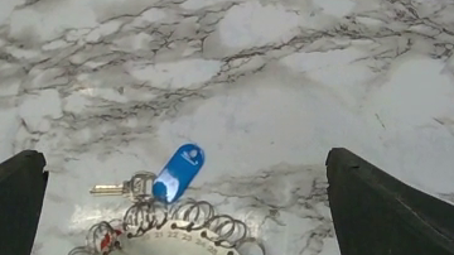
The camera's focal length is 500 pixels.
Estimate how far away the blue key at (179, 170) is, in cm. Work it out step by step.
Real size ~ 4.9 cm
Opposite edges: (159, 200), (197, 145)
Size in the image = sqrt((197 - 159)**2 + (200 - 145)**2) = 67 px
Depth = focal length * real size / size in the image = 500 * 4.9 / 67 = 36.6 cm
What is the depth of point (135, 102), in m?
0.401
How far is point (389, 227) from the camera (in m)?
0.099
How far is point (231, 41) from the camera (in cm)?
39.8
